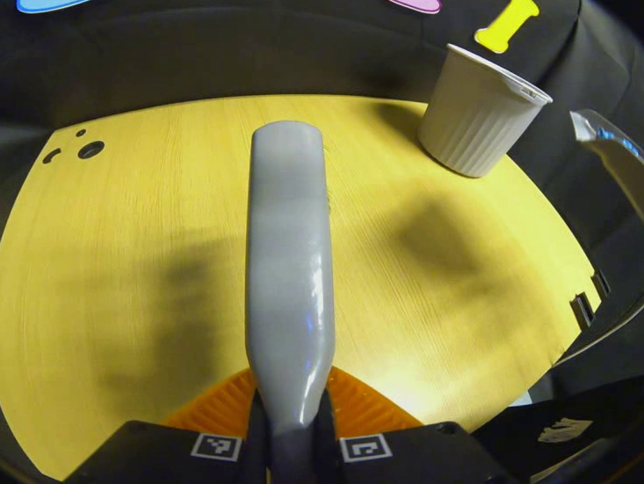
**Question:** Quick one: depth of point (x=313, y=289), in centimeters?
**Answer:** 10.9

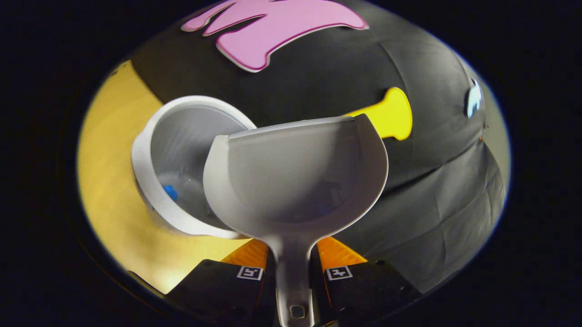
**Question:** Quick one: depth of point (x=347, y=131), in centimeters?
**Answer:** 15.8

